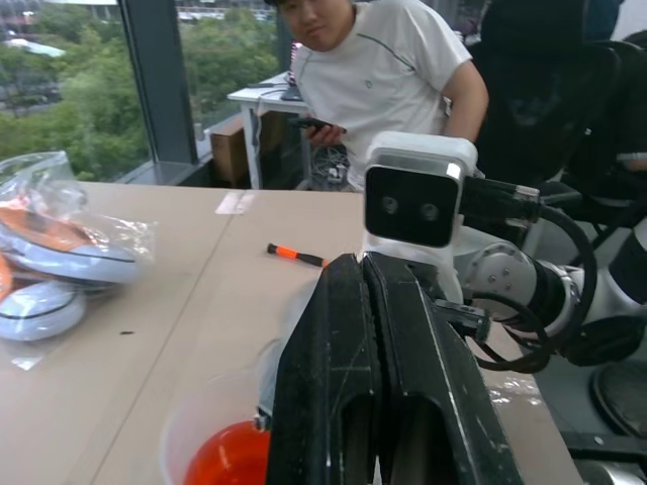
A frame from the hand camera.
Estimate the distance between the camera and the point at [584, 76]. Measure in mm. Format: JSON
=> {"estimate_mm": 931}
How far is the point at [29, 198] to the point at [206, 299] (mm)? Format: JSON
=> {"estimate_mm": 250}
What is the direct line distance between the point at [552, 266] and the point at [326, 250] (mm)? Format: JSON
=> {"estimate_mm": 320}
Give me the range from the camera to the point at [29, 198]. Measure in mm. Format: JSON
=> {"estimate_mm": 485}
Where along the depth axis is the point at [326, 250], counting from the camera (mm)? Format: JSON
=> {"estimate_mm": 573}
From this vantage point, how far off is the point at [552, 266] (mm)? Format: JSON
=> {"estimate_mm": 302}
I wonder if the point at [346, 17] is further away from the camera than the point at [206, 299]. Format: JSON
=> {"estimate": true}
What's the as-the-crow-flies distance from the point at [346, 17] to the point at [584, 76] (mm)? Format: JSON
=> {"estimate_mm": 572}
